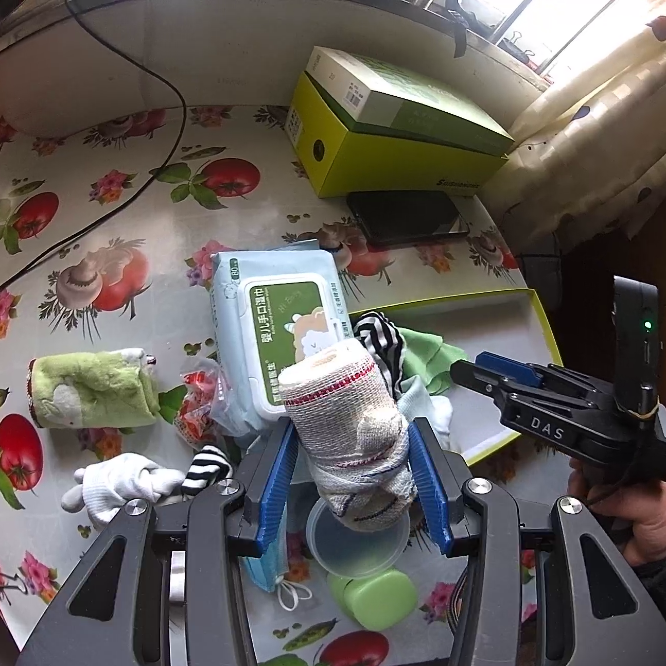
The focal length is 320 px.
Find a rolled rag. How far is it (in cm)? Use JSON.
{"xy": [351, 421], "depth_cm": 10.7}
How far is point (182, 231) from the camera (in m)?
0.261
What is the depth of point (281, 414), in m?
0.180
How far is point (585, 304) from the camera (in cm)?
81.3
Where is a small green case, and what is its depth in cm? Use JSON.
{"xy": [378, 597], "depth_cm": 16.6}
